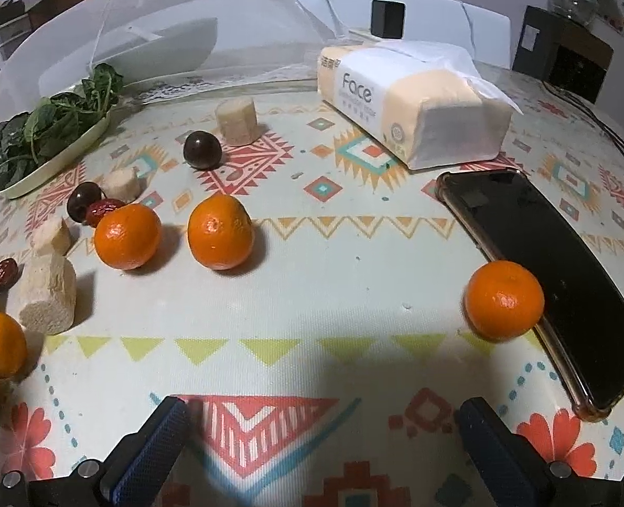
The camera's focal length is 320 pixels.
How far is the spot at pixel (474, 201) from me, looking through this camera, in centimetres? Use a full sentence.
The spot at pixel (474, 201) is at a depth of 16.5 cm.

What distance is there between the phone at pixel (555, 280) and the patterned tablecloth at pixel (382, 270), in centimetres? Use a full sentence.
The direct distance between the phone at pixel (555, 280) and the patterned tablecloth at pixel (382, 270) works out to 9.1 cm.

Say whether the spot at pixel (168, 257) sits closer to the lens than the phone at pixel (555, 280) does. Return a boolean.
False

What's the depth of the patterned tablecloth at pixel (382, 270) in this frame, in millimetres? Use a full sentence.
The range from the camera to the patterned tablecloth at pixel (382, 270) is 149 mm.

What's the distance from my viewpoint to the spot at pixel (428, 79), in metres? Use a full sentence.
The range from the camera to the spot at pixel (428, 79) is 0.171 m.

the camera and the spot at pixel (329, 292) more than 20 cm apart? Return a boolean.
False

